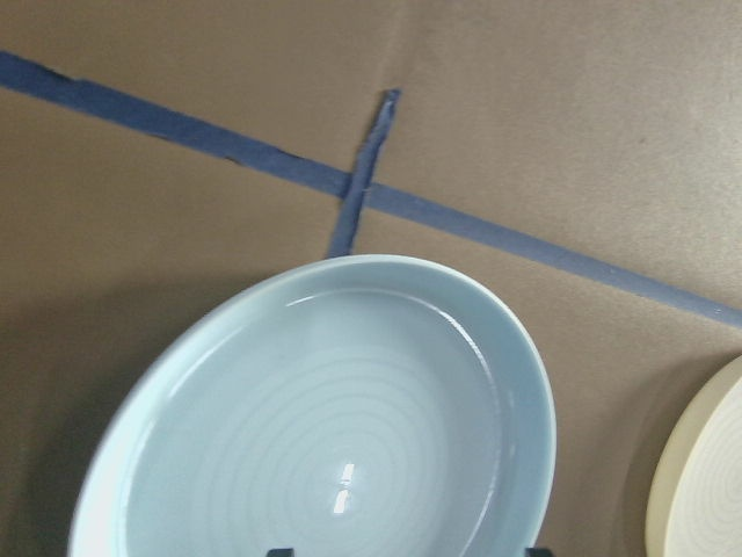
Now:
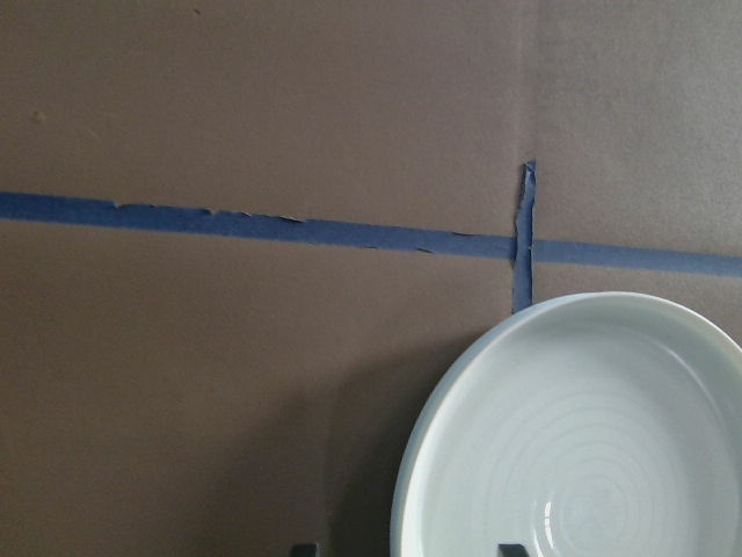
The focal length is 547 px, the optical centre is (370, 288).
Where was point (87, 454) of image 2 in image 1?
out of view
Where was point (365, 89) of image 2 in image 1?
out of view
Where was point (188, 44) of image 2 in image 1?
out of view
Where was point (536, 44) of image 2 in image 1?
out of view
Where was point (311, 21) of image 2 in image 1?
out of view
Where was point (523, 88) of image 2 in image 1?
out of view
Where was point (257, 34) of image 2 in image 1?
out of view
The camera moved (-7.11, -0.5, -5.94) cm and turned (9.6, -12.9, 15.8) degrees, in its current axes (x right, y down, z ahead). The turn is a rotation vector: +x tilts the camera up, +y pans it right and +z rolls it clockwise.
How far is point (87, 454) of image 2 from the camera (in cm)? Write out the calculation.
Match in image 1: out of view, so can't triangulate
Estimated depth ≈ 20.8 cm
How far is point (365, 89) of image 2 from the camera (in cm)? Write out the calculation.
Match in image 1: out of view, so can't triangulate
Estimated depth ≈ 24.1 cm
